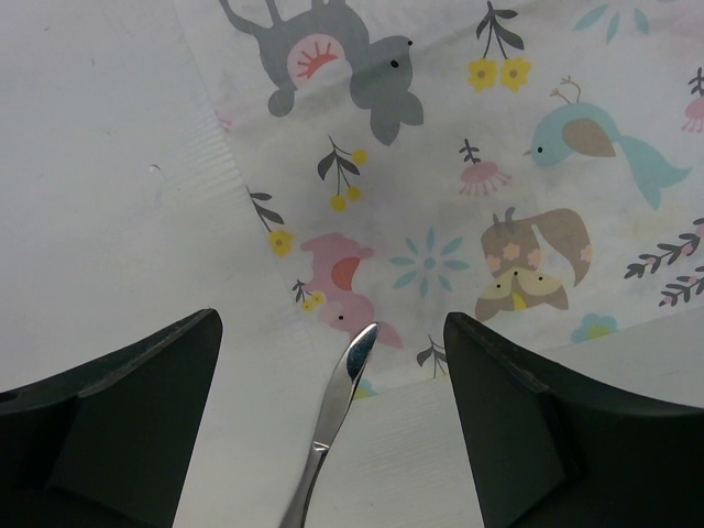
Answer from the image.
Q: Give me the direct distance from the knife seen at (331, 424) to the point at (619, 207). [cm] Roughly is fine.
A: Approximately 20 cm.
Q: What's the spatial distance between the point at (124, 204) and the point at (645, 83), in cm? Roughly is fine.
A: Around 26 cm.
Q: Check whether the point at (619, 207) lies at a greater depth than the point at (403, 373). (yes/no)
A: No.
